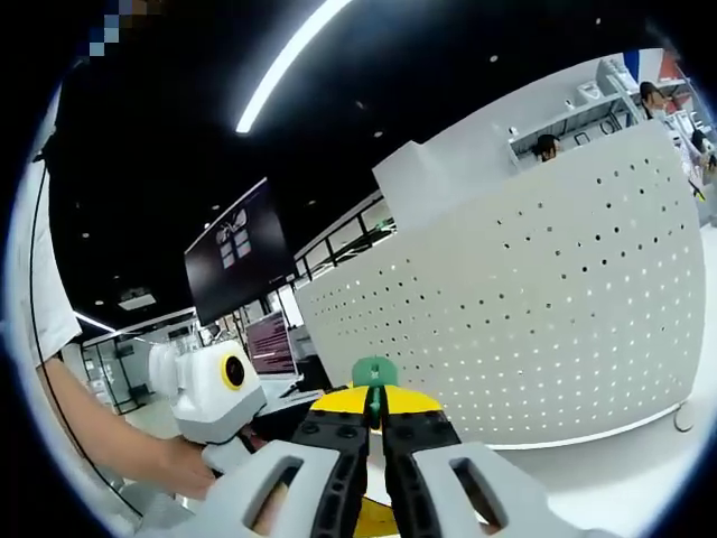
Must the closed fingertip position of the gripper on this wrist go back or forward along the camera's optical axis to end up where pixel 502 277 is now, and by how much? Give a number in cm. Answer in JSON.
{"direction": "forward", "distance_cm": 10.7}

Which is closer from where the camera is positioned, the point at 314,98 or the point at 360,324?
the point at 360,324

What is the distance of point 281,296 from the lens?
5341 mm

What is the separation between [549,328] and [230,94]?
234.1 cm

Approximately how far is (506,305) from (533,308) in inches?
1.30

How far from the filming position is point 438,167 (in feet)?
8.726

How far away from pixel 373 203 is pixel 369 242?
0.735m

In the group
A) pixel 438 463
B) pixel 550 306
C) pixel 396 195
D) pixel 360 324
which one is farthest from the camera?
pixel 396 195

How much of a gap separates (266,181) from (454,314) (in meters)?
0.698

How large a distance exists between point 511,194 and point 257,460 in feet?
0.913

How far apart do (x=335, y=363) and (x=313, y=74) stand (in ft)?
7.384

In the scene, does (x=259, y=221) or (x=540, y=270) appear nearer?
(x=540, y=270)

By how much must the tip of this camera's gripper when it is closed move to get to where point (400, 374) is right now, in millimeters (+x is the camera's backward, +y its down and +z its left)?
(-238, 110, -37)

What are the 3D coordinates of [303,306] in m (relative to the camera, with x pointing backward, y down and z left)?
(-0.516, 0.071, 0.154)

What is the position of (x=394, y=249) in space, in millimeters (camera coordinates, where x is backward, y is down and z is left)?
(-322, -35, -32)

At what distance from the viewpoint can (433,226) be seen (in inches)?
10.96

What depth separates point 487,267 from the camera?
24.5cm

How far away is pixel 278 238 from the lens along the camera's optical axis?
672 mm

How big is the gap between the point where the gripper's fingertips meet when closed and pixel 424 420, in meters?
0.057

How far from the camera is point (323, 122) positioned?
214.4cm

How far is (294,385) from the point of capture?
2.210ft

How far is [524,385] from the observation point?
23.2cm

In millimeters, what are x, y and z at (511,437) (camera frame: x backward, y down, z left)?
(-248, 246, -211)

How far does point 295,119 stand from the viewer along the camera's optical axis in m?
1.952

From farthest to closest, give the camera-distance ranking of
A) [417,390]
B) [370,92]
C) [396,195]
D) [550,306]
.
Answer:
[396,195] > [370,92] > [417,390] > [550,306]

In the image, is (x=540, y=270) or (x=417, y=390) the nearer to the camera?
(x=540, y=270)

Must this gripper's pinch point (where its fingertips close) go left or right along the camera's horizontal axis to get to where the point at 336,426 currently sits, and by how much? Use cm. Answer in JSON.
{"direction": "left", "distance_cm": 2.3}
